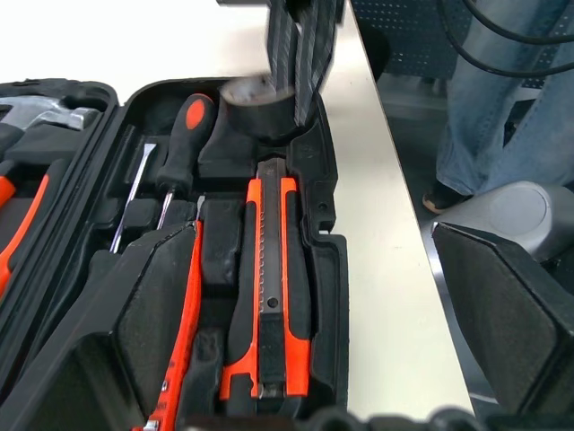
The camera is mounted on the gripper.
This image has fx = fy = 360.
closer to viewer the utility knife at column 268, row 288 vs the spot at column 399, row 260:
The utility knife at column 268, row 288.
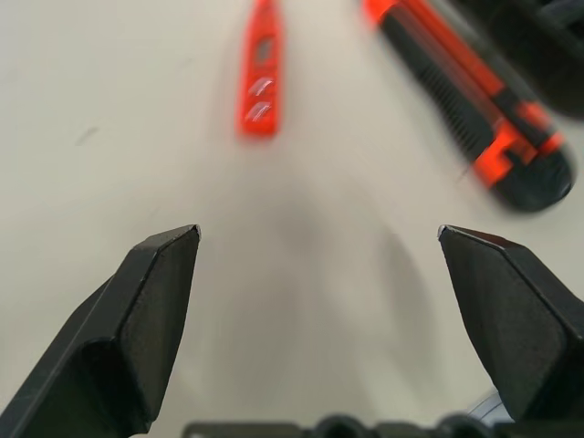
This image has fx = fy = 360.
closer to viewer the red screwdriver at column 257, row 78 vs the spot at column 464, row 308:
The spot at column 464, row 308.
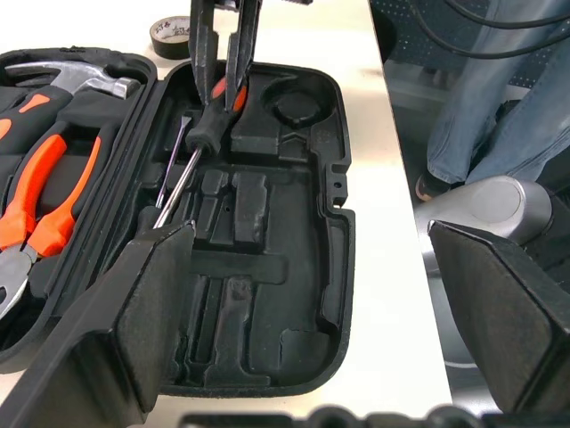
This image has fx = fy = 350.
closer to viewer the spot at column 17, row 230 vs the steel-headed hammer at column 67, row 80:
The spot at column 17, row 230.
